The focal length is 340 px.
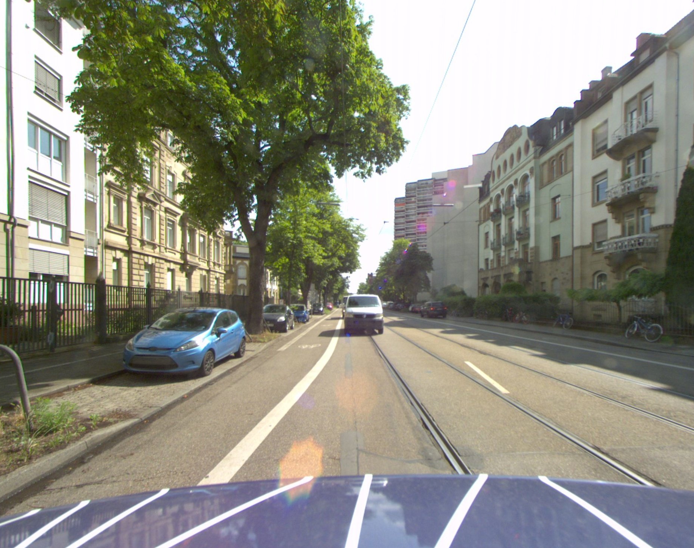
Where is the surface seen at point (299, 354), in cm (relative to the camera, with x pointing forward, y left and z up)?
(1114, 151, -270)

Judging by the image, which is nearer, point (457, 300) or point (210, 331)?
point (210, 331)

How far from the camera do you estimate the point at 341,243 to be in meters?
30.3

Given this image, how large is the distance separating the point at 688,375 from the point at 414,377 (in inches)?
251

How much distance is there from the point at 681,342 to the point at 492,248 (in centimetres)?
2932

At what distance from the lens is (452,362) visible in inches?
350

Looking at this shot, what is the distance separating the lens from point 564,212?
27.8m

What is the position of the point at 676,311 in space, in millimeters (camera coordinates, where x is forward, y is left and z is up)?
(11937, -12538, -1411)

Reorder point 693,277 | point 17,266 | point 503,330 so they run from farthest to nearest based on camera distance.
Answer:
point 503,330, point 17,266, point 693,277

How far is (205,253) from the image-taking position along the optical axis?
114ft

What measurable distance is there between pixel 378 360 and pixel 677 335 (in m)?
11.9

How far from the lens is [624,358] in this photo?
9565mm

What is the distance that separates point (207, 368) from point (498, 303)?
24.0m

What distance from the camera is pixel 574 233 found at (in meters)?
26.4

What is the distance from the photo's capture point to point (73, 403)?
5917 mm

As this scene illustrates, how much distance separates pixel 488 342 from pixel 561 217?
69.4 feet

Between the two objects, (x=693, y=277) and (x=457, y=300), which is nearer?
(x=693, y=277)

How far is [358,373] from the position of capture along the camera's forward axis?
7.73 metres

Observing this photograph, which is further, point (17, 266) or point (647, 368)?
point (17, 266)

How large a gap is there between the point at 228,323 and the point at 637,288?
16522mm

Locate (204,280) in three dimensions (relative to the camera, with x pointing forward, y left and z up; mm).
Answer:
(34831, 13964, -790)

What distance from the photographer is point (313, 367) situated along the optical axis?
8590 mm

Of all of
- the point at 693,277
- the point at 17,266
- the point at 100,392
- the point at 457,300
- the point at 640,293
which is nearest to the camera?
the point at 100,392
